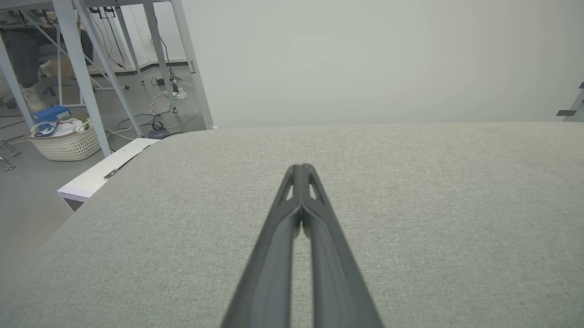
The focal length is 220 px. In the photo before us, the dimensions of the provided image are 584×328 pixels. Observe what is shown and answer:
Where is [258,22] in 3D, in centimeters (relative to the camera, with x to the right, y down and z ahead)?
(-8.6, -35.1, 57.5)

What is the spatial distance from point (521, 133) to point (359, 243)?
432 millimetres

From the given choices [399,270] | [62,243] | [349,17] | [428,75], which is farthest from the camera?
[428,75]

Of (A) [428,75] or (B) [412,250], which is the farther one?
(A) [428,75]

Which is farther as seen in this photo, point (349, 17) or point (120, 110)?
point (120, 110)

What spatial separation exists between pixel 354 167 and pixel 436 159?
13.1 cm

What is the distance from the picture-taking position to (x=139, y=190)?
1.094ft

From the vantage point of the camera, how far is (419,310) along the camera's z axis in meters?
0.182

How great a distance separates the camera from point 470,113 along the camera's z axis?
0.674m

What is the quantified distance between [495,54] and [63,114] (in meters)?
1.990

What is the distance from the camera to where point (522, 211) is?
0.812 ft

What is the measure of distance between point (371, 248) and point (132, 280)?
0.245 m

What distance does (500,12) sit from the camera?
20.38 inches

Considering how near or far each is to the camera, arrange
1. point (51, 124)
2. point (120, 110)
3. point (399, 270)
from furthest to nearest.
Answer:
point (120, 110)
point (51, 124)
point (399, 270)

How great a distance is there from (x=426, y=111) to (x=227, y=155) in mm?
621

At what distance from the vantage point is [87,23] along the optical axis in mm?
985

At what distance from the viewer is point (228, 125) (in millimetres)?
768

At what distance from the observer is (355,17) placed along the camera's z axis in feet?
1.811

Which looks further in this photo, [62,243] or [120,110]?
[120,110]

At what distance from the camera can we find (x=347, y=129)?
0.458 metres

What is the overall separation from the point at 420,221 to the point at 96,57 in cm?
308.6

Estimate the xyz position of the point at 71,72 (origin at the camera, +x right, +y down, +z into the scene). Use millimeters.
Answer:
(-1973, -748, 1895)

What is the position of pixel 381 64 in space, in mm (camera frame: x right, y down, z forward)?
(249, -256, 611)
